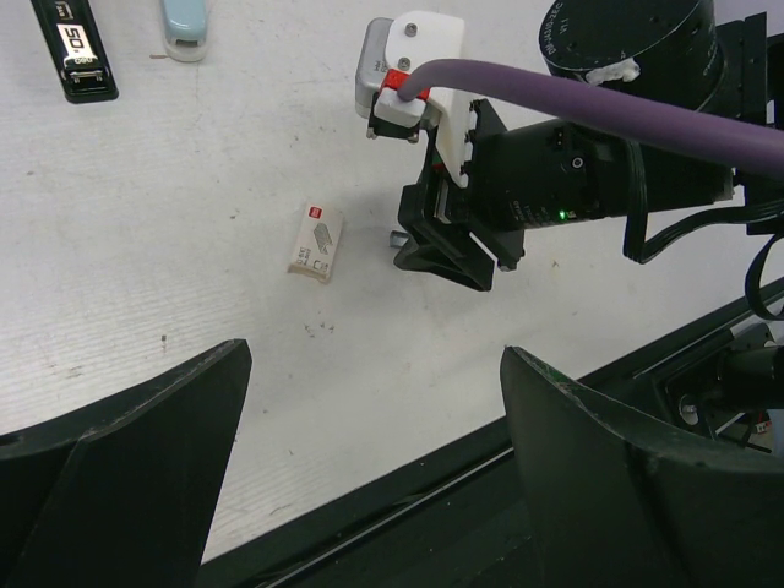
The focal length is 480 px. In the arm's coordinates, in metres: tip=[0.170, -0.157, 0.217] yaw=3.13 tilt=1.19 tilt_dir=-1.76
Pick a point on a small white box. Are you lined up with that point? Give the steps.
Small white box: pixel (322, 223)
Spot straight below the gripper: (265, 394)
Gap right in the image ≈ 0.029 m
Gap up in the image ≈ 0.123 m
Image right, in the arm's axes = (cos(yaw), sin(yaw)) = (cos(3.13), sin(3.13)) = (-1.000, 0.012)
Image up, in the arm's axes = (-sin(yaw), cos(yaw)) = (-0.012, -1.000)
Move = gap right × image right + gap up × image up = 0.029 × (-1.000, 0.012) + 0.123 × (-0.012, -1.000) = (-0.030, -0.123) m
Goal = tip + move = (0.170, -0.157) + (-0.030, -0.123) = (0.140, -0.280) m
Distance to move = √((-0.030)² + (-0.123)²) = 0.127 m
Lined up (within 0.02 m)? 0.127 ≥ 0.02, so no
